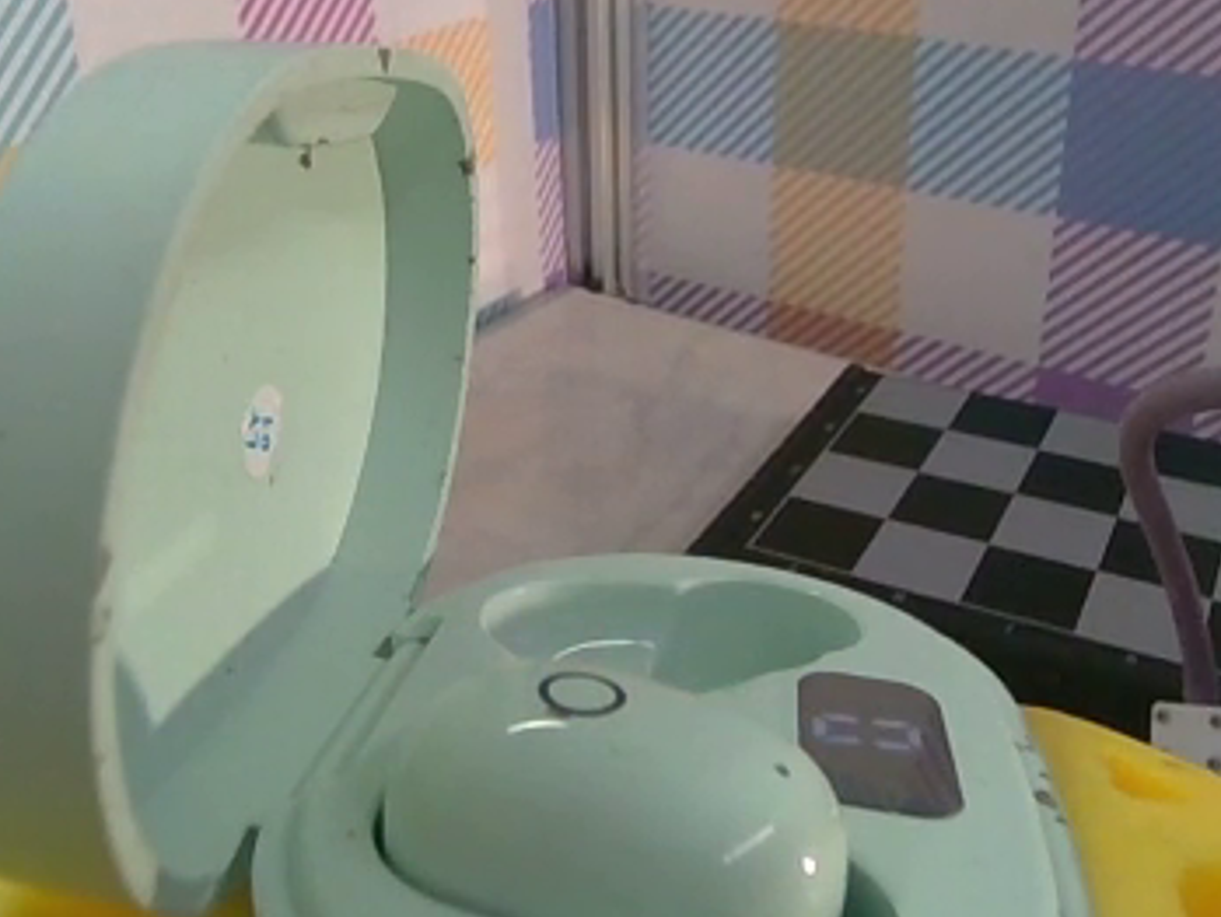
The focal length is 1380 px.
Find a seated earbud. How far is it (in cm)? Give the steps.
Pixel: (613, 813)
Endpoints: (414, 732), (841, 909)
Apparent size = √((841 − 414)² + (909 − 732)²) = 462 px
Actual size ≈ 2.1 cm
Depth = focal length × actual size / apparent size = 1380 × 2.1 / 462 = 6.3 cm
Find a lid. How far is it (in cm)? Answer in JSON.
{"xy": [194, 400], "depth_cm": 7.6}
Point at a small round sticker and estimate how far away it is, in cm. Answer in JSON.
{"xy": [264, 418], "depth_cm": 8.5}
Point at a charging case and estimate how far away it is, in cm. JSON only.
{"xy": [173, 656], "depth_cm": 7.4}
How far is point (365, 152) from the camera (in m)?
0.091
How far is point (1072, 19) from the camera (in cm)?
70.5
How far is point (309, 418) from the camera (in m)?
0.091
